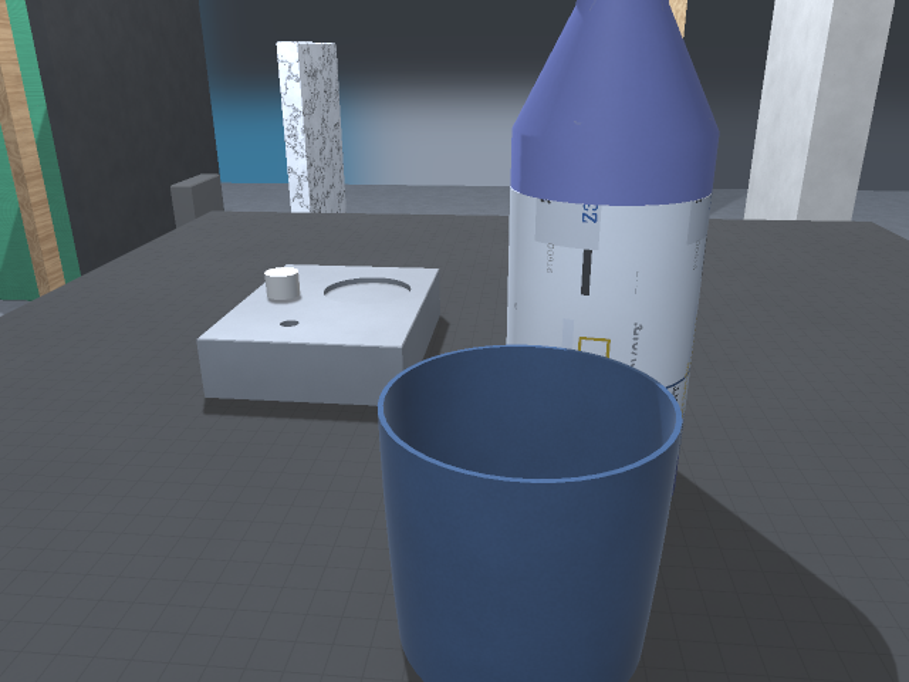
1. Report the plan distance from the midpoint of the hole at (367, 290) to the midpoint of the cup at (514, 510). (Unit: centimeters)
21.5
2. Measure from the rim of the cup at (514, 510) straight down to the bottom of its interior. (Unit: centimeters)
6.0
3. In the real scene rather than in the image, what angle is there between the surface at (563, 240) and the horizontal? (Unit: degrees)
90
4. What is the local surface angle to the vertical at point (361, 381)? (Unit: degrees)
0
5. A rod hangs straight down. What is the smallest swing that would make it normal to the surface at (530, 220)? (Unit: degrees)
90
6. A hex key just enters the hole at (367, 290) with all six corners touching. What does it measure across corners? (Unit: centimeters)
4.5
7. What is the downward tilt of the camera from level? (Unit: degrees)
22
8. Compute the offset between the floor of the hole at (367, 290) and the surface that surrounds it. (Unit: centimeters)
0.3
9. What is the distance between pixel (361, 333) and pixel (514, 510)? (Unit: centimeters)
18.8
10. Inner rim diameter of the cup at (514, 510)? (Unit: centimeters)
6.8
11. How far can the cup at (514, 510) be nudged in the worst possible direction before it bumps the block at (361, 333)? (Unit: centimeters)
9.9
